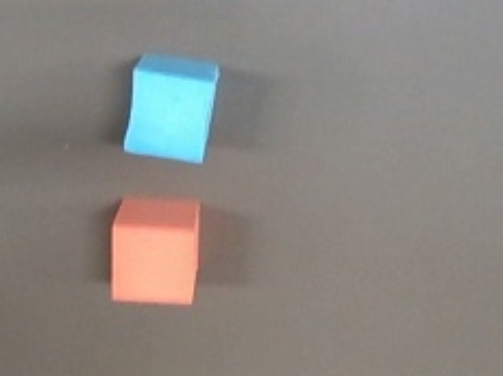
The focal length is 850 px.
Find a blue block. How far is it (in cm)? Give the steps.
Position in the image: (173, 88)
Opposite edges: (131, 101), (212, 114)
Apparent size = sqrt((212 - 131)^2 + (114 - 101)^2) = 82 px
Physical size ≈ 6.0 cm
Distance from the camera = focal length * physical size / apparent size = 850 * 6.0 / 82 = 62.2 cm
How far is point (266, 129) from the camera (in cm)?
66.2
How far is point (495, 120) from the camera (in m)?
0.65
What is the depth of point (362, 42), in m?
0.64
